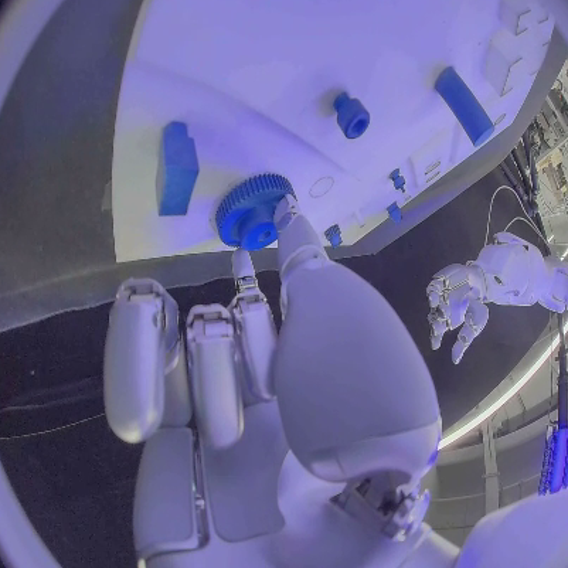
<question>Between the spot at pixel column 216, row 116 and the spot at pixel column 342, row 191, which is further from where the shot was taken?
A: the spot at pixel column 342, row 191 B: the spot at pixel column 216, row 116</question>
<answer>A: the spot at pixel column 342, row 191</answer>
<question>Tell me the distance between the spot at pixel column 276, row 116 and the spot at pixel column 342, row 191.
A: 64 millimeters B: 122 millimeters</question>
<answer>B: 122 millimeters</answer>
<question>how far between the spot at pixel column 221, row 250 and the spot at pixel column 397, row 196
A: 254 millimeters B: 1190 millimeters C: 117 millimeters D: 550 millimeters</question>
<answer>A: 254 millimeters</answer>
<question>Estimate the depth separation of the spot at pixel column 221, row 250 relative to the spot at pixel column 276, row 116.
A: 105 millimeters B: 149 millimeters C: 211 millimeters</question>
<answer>A: 105 millimeters</answer>
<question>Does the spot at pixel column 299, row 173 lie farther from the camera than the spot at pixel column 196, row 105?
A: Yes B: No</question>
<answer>A: Yes</answer>
